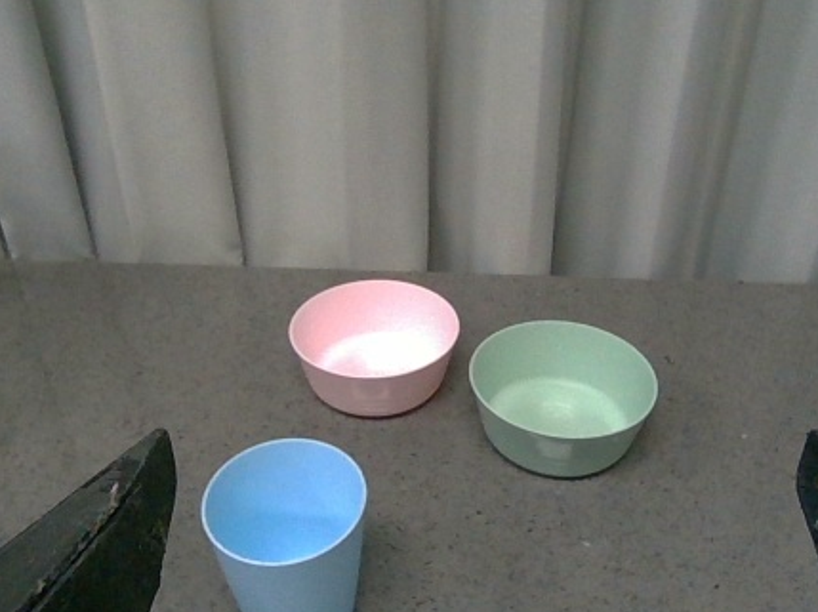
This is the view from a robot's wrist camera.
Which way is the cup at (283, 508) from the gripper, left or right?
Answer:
Left.
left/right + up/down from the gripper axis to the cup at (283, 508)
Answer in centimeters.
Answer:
Left by 7.6 cm, then down by 23.7 cm.
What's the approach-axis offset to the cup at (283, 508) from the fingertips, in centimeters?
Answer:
21.2 cm.
